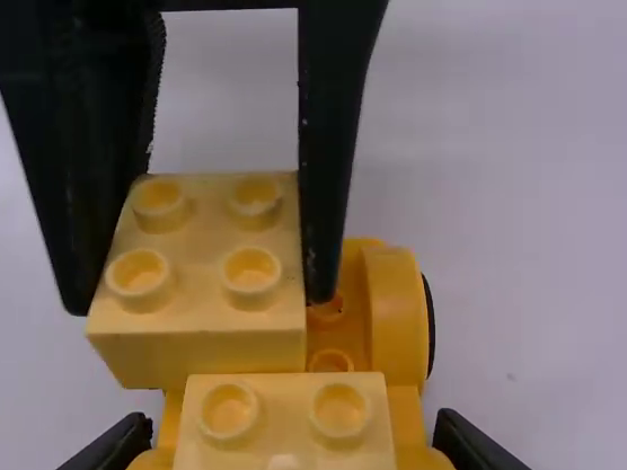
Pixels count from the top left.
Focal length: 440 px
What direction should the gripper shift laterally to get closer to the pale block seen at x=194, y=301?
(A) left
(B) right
(A)
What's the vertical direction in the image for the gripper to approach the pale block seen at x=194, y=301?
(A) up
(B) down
(A)
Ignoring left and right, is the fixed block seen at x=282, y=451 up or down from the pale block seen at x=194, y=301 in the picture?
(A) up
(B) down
(B)
